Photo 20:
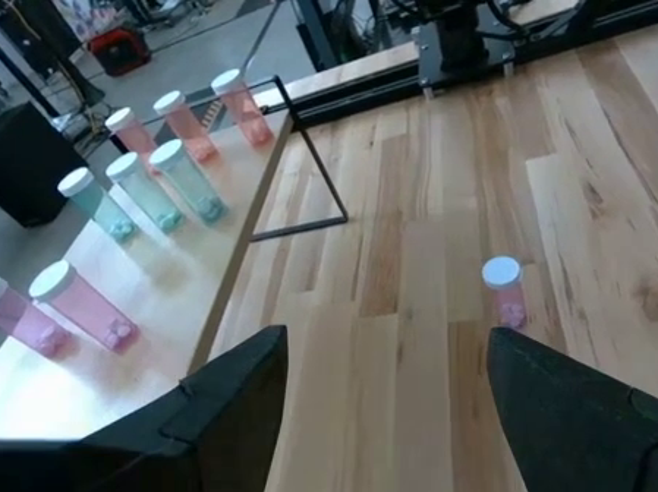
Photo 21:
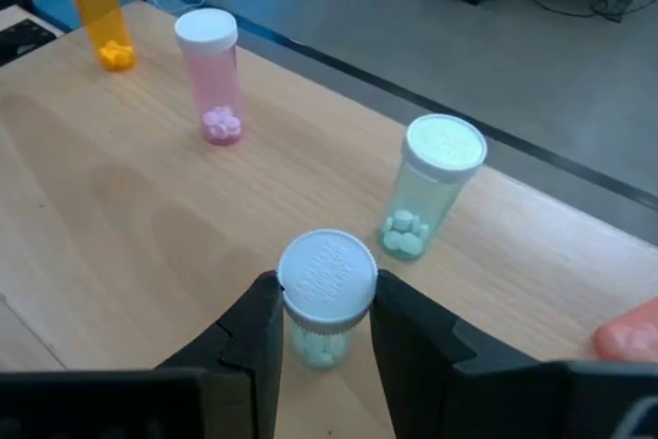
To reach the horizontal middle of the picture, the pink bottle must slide right.
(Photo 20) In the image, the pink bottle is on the left.
